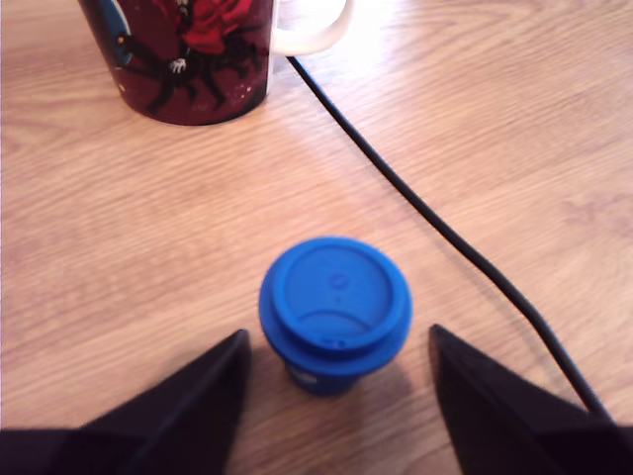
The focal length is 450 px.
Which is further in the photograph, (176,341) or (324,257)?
(176,341)

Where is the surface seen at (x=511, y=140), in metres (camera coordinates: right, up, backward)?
(0.086, 0.043, -0.201)

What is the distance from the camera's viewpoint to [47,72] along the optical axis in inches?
8.03

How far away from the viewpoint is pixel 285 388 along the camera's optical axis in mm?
129

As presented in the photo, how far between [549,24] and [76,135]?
26.4 centimetres

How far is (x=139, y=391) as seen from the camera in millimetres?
126

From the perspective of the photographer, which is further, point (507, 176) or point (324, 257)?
point (507, 176)

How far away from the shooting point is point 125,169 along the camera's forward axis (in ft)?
0.57

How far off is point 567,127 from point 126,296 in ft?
0.66

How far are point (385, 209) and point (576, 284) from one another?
7.1 cm

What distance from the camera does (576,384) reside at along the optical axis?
0.13 m

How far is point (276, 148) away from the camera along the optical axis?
187mm

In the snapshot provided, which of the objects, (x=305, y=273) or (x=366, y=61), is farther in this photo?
(x=366, y=61)

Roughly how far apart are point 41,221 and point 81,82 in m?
0.08

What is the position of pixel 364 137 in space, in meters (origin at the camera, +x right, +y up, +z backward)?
(0.019, 0.043, -0.195)

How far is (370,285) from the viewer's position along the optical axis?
0.340 ft

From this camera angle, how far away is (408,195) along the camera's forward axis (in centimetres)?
17.2

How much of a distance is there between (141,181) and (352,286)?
0.348ft

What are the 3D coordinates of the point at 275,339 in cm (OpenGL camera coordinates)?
(-1.0, -2.3, -9.9)

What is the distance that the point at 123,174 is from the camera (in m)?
0.17

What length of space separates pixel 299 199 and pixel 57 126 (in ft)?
0.34

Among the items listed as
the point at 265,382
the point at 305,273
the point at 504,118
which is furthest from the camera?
the point at 504,118

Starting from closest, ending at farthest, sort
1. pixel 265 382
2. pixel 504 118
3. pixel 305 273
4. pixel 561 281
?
1. pixel 305 273
2. pixel 265 382
3. pixel 561 281
4. pixel 504 118
